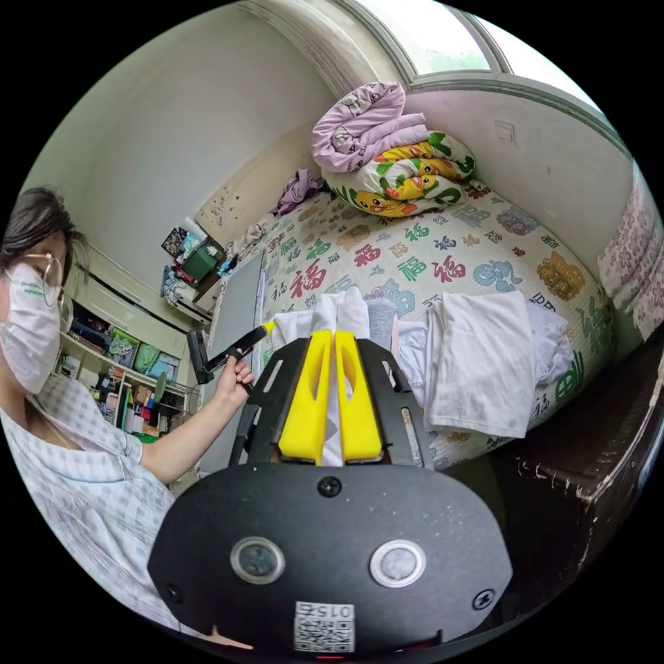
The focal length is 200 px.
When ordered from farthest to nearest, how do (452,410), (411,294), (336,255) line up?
1. (336,255)
2. (411,294)
3. (452,410)

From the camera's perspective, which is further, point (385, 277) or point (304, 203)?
point (304, 203)

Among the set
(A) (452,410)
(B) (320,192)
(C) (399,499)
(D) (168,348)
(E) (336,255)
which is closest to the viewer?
(C) (399,499)

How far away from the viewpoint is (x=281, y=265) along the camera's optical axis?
1491mm

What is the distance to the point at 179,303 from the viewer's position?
2.598 m

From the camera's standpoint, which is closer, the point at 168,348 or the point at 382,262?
the point at 382,262

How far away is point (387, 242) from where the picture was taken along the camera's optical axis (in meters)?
1.013

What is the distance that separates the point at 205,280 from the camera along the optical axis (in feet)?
8.703

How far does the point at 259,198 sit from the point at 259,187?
154mm

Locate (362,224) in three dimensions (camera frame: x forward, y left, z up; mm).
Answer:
(1207, -192, 791)

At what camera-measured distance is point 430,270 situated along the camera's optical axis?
80.8 cm

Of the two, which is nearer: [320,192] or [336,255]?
[336,255]

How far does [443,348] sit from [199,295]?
3234 millimetres

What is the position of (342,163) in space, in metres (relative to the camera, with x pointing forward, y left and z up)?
(0.838, -0.044, 0.988)

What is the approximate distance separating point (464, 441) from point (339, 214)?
5.548 ft

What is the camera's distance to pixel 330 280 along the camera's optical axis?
3.571 ft

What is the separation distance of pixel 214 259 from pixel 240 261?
2.618ft

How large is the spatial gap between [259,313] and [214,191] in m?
2.394

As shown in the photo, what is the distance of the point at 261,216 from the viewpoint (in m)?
2.448

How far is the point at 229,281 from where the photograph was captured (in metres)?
2.052

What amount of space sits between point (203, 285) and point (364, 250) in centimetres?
277.1

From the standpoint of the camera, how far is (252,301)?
1453 millimetres

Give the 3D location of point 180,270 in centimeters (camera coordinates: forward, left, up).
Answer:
(235.2, 236.4, 105.2)
